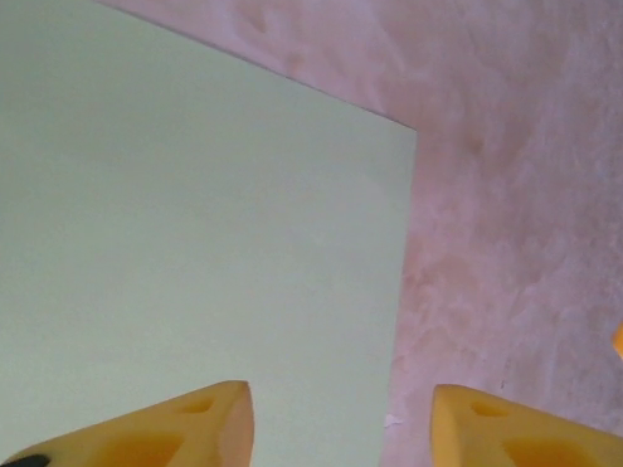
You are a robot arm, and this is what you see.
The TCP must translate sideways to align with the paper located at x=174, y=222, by 0.053m to the left.
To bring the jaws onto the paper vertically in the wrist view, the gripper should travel 0.005m up.
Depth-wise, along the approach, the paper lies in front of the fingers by 0.072m.
